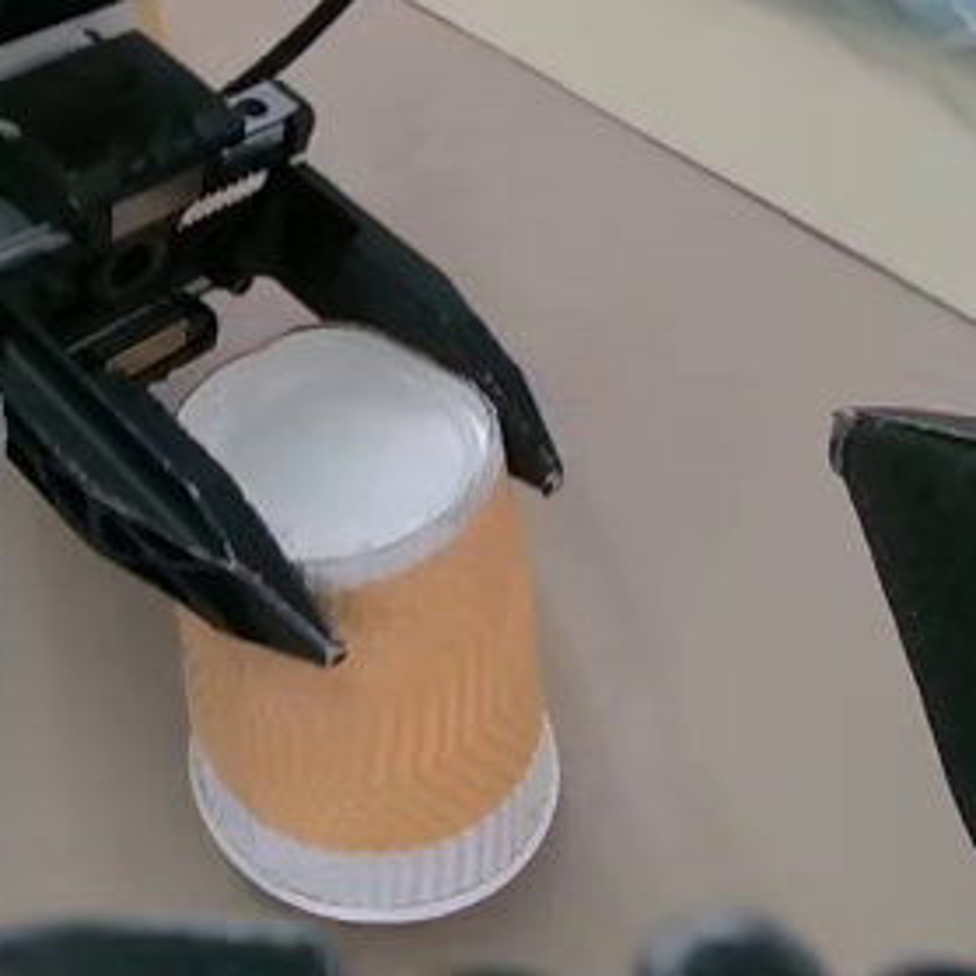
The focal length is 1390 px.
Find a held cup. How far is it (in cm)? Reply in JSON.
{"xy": [358, 659], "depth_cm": 21.7}
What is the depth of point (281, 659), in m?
0.22
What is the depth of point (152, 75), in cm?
24.4
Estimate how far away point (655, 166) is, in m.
0.42
